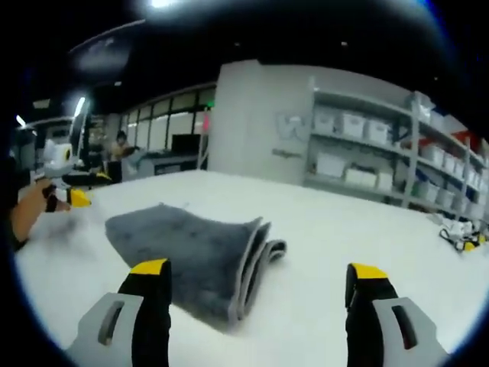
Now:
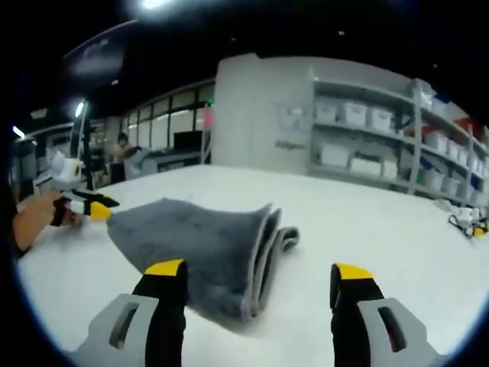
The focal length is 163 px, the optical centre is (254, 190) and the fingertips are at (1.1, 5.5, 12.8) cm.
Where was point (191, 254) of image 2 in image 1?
[185, 261]
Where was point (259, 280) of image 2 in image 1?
[246, 287]
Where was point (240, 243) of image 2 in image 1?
[230, 253]
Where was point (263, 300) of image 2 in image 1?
[249, 305]
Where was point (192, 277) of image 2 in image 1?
[185, 282]
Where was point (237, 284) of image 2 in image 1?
[225, 290]
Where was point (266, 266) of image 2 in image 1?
[253, 275]
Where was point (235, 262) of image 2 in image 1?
[225, 270]
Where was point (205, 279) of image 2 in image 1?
[196, 284]
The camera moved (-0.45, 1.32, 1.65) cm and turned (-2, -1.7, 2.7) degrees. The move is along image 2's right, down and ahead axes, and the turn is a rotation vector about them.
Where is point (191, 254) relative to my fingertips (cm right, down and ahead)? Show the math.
Match in image 1: (185, 261)
Lens distortion: too large to triangulate
Depth by eye ≈ 16.4 cm
Right of the camera ≈ -7.2 cm
Down from the camera ≈ 7.2 cm
Offset = (right, down, depth) - fingertips = (-7.2, 7.2, 16.4) - (1.1, 5.5, 12.8) = (-8.3, 1.7, 3.6) cm
Between the fingers? no
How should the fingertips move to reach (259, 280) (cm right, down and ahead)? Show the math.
Match in image 1: (246, 287)
Lens distortion: too large to triangulate
Depth by eye ≈ 13.8 cm
Right of the camera ≈ 0.5 cm
Down from the camera ≈ 8.5 cm
Offset = (right, down, depth) - fingertips = (0.5, 8.5, 13.8) - (1.1, 5.5, 12.8) = (-0.6, 3.0, 1.0) cm
Between the fingers? no
